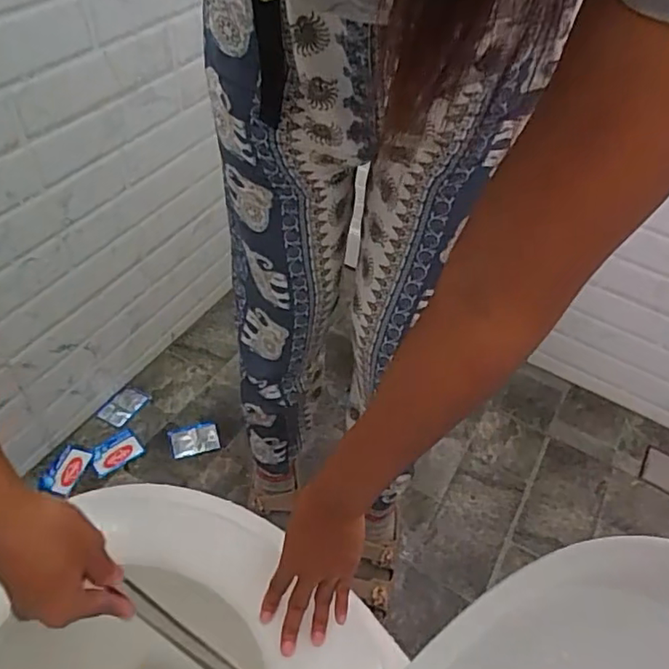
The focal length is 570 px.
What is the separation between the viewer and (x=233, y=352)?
4.192ft

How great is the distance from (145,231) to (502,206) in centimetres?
84.9

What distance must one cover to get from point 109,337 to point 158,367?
6.24 inches

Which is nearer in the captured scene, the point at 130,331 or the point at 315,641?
the point at 315,641

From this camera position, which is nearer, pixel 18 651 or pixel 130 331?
pixel 18 651

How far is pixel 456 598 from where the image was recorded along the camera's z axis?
3.128 feet

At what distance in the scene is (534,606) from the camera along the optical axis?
0.348 metres

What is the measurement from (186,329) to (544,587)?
1.053 m

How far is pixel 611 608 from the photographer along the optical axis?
28.3 cm

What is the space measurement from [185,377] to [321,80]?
839 mm

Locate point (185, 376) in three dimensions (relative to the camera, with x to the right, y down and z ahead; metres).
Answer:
(-0.312, 0.087, 1.198)

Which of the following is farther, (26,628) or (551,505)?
(551,505)

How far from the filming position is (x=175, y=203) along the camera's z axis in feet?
3.477

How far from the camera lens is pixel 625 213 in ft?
0.870

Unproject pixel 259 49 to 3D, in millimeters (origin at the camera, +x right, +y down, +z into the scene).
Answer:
(-62, -235, 472)

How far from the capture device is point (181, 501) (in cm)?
62.9

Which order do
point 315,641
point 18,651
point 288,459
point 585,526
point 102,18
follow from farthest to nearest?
point 585,526 → point 288,459 → point 102,18 → point 18,651 → point 315,641

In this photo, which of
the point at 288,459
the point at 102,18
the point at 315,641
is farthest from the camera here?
the point at 288,459

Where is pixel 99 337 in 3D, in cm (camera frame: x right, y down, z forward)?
(-42.6, 0.5, 103.8)

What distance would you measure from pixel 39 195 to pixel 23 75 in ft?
0.512

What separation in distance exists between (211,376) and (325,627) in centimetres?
76.0

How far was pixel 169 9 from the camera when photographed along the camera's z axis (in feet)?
2.819

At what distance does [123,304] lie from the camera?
105.7 centimetres
